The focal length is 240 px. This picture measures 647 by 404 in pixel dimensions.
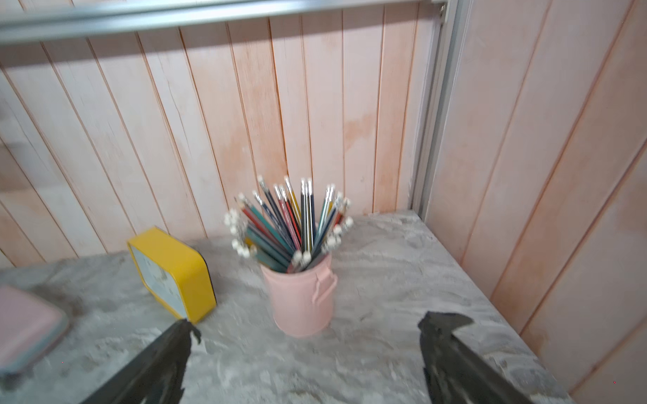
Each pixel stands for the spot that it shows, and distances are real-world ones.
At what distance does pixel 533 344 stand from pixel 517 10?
0.390 metres

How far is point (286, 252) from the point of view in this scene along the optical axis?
28.4cm

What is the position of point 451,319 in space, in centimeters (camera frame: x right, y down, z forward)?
(16.9, 14.7, 33.1)

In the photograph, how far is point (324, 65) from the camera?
39.1 centimetres

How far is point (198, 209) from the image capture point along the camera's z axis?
0.474 metres

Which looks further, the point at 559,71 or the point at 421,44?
the point at 421,44

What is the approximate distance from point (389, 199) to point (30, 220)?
2.420 ft

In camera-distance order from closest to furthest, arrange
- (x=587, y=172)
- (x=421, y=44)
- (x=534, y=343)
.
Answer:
(x=587, y=172) < (x=534, y=343) < (x=421, y=44)

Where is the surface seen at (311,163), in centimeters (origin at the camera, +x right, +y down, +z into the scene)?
(-2.6, -7.0, 46.5)

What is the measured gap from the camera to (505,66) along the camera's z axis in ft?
1.044

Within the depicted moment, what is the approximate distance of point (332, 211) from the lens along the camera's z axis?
0.276m

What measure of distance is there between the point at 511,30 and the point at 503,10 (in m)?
0.030

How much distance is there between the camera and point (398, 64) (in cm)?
40.9

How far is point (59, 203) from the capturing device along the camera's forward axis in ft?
1.397

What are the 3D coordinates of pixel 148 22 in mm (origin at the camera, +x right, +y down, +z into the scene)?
(-242, -231, 306)

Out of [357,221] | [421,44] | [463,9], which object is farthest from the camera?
[357,221]

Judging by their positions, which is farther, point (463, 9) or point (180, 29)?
point (463, 9)

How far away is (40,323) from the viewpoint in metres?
0.299

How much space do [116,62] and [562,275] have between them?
0.664 meters

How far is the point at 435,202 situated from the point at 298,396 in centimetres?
39.2

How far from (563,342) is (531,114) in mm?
252

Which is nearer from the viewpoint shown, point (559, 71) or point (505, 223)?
point (559, 71)

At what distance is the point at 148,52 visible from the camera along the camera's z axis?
13.63 inches
